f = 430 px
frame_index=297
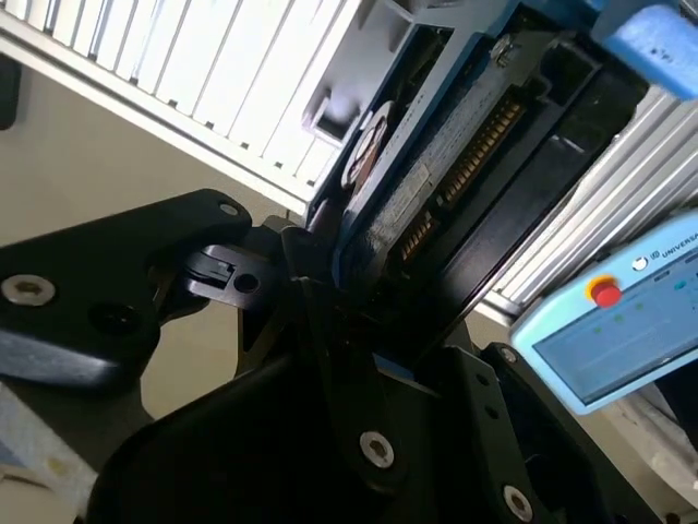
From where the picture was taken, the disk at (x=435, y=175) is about 10.4 centimeters away.
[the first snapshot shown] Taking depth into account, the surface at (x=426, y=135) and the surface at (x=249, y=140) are 37.5 centimeters apart.
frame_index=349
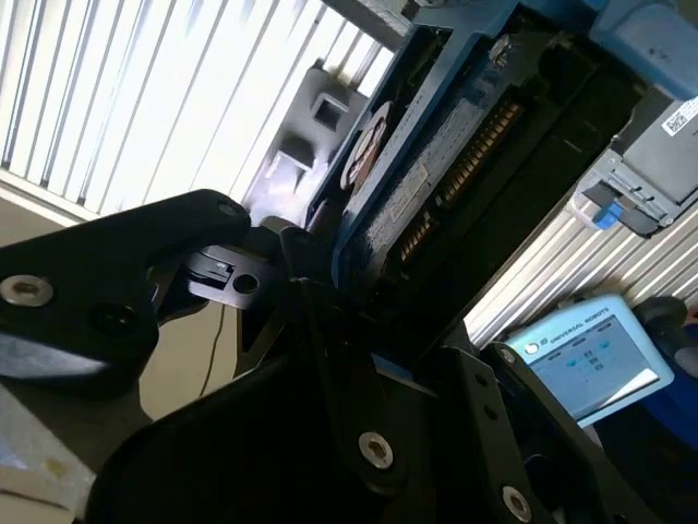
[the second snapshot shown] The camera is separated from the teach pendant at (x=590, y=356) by 57.2 centimeters.
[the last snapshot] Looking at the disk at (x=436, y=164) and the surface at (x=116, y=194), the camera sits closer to the disk at (x=436, y=164).
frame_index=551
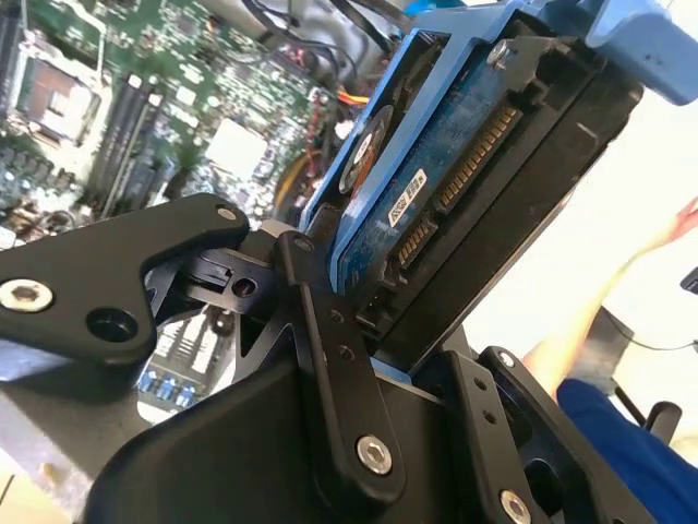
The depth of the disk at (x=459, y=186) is 9.5 centimeters.
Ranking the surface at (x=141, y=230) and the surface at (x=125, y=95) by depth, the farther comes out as the surface at (x=125, y=95).
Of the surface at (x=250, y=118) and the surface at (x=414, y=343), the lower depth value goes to the surface at (x=414, y=343).
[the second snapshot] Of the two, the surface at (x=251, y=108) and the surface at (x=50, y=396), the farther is the surface at (x=251, y=108).
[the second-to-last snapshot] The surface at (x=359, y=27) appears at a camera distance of 38.6 centimeters.
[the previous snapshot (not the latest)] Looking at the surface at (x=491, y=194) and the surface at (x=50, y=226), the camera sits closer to the surface at (x=491, y=194).
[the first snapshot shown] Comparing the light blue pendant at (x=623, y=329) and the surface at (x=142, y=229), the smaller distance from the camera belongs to the surface at (x=142, y=229).
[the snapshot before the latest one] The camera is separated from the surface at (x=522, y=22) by 9.3 centimeters.
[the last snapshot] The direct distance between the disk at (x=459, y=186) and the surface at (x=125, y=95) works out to 40.4 centimeters.
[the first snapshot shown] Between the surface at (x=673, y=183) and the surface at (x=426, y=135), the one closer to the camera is the surface at (x=426, y=135).
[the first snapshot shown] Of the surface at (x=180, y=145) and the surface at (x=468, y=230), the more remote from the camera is the surface at (x=180, y=145).
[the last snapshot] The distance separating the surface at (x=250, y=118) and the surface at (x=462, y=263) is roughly 36.2 centimeters.
